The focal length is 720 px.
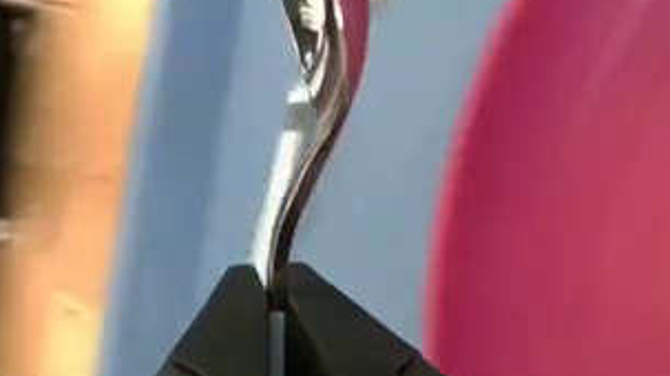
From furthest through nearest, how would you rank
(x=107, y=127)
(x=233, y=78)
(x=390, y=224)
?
(x=107, y=127) > (x=233, y=78) > (x=390, y=224)

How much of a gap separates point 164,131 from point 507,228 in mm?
119

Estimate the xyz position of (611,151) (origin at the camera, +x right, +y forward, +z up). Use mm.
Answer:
(46, 133, 6)

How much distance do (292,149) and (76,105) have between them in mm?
118

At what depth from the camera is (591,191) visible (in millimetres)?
134

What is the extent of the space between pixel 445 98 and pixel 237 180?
7.2cm

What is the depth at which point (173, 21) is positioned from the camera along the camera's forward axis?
215 mm

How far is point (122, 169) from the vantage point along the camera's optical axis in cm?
25.1

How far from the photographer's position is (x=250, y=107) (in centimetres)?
21.3

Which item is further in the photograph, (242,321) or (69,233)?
(69,233)

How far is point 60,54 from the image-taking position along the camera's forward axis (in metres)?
0.282

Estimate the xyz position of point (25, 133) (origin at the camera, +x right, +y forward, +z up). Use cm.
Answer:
(-13.6, 29.8, 2.4)

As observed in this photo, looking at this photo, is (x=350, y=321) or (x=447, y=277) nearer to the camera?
(x=350, y=321)

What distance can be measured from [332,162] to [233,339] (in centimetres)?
11.8

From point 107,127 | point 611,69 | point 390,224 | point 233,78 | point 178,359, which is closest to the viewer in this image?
point 178,359

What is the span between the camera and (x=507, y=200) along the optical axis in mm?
136

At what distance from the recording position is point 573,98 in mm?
132

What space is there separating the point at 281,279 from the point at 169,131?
0.449ft

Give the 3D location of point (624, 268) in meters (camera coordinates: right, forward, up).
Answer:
(0.048, 0.133, -0.014)

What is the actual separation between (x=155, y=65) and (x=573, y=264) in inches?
5.32

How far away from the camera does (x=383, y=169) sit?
18.0 cm

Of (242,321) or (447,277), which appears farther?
(447,277)

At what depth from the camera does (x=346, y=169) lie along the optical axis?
18.7cm
